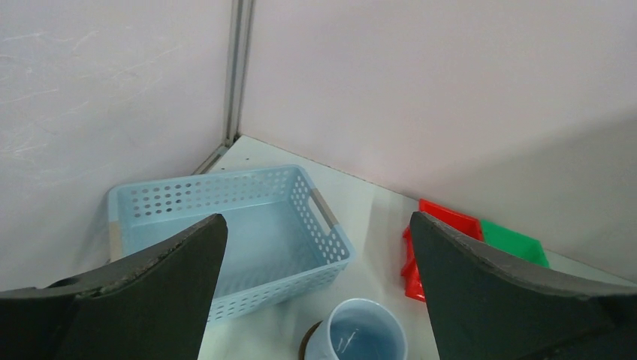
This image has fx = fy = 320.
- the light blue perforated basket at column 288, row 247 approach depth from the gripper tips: 184 mm
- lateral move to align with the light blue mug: Right 55 mm
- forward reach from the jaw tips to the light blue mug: 36 mm
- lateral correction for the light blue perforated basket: Left 52 mm
